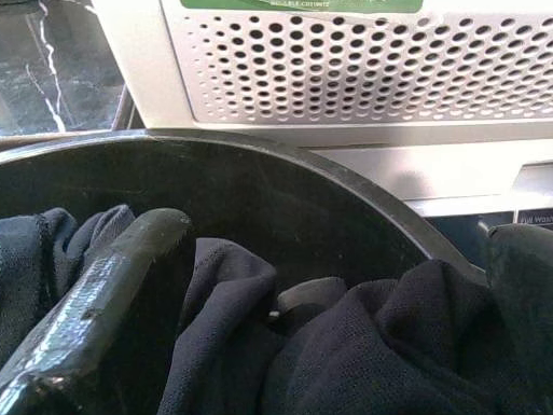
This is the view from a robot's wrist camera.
Prompt: Can you tell how far the spot at pixel 130,135 is from the camera?
Response: The depth is 21.4 cm.

Prompt: Depth to the spot at pixel 335,164, please.
Response: The camera is 19.0 cm from the spot at pixel 335,164.

Prompt: Report the depth value at the spot at pixel 137,144.
Response: 21.3 cm or so.

Prompt: Quick check: how far is the spot at pixel 183,170 from the spot at pixel 137,144?
Response: About 2.5 cm apart.

Prompt: How far away does the spot at pixel 183,170 sit from the point where this was shot?
Response: Close to 21.8 cm.

Prompt: Is the spot at pixel 78,72 in excess of 17 cm from the lens? Reply YES or NO.
Response: YES.

